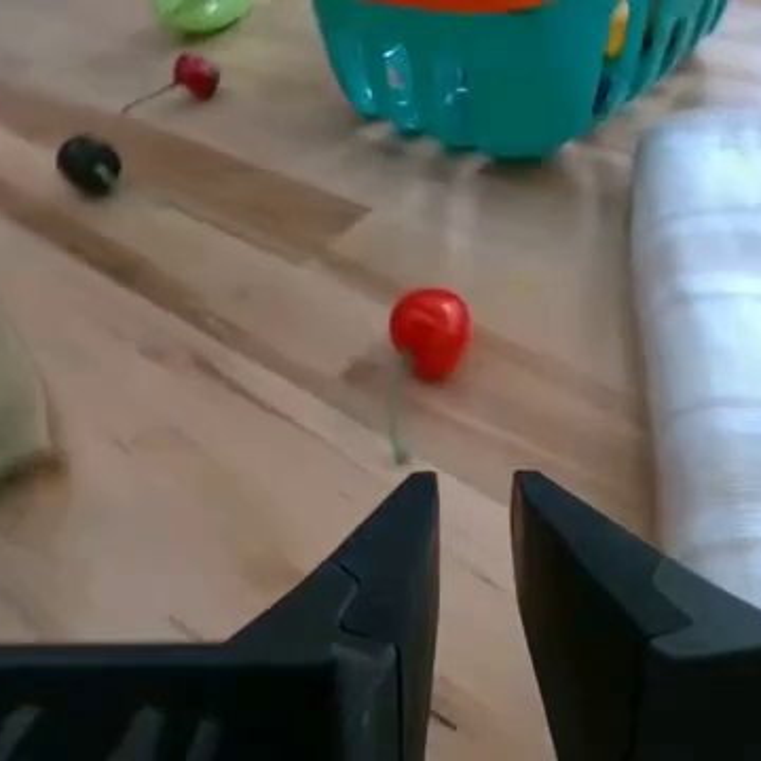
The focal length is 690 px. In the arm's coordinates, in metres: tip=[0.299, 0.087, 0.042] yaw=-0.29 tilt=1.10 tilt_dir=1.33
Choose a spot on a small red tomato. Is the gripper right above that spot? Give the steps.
Small red tomato: pixel (432, 316)
Spot straight below the gripper: (493, 645)
Offset right in the image ≈ -0.011 m
Offset up in the image ≈ 0.089 m
Image right, in the arm's axes = (cos(yaw), sin(yaw)) = (cos(-0.29), sin(-0.29)) = (0.958, -0.286)
Image up, in the arm's axes = (-sin(yaw), cos(yaw)) = (0.286, 0.958)
Move = offset right × image right + offset up × image up = -0.011 × (0.958, -0.286) + 0.089 × (0.286, 0.958) = (0.015, 0.088) m
Target = tip + move = (0.299, 0.087) + (0.015, 0.088) = (0.314, 0.175) m
Length of the move = √(0.015² + 0.088²) = 0.089 m
Lined up (within 0.02 m)? 0.089 ≥ 0.02, so no
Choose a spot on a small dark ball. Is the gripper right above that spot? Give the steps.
Small dark ball: pixel (89, 159)
Spot straight below the gripper: (493, 645)
Offset right in the image ≈ -0.154 m
Offset up in the image ≈ 0.200 m
Image right, in the arm's axes = (cos(yaw), sin(yaw)) = (cos(-0.29), sin(-0.29)) = (0.958, -0.286)
Image up, in the arm's axes = (-sin(yaw), cos(yaw)) = (0.286, 0.958)
Move = offset right × image right + offset up × image up = -0.154 × (0.958, -0.286) + 0.200 × (0.286, 0.958) = (-0.090, 0.236) m
Target = tip + move = (0.299, 0.087) + (-0.090, 0.236) = (0.209, 0.323) m
Length of the move = √((-0.090)² + 0.236²) = 0.253 m
Lined up (within 0.02 m)? 0.253 ≥ 0.02, so no
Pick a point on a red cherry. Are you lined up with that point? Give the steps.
Red cherry: pixel (191, 70)
Spot straight below the gripper: (493, 645)
Offset right in the image ≈ -0.131 m
Offset up in the image ≈ 0.289 m
Image right, in the arm's axes = (cos(yaw), sin(yaw)) = (cos(-0.29), sin(-0.29)) = (0.958, -0.286)
Image up, in the arm's axes = (-sin(yaw), cos(yaw)) = (0.286, 0.958)
Move = offset right × image right + offset up × image up = -0.131 × (0.958, -0.286) + 0.289 × (0.286, 0.958) = (-0.043, 0.314) m
Target = tip + move = (0.299, 0.087) + (-0.043, 0.314) = (0.256, 0.401) m
Length of the move = √((-0.043)² + 0.314²) = 0.317 m
Lined up (within 0.02 m)? 0.317 ≥ 0.02, so no
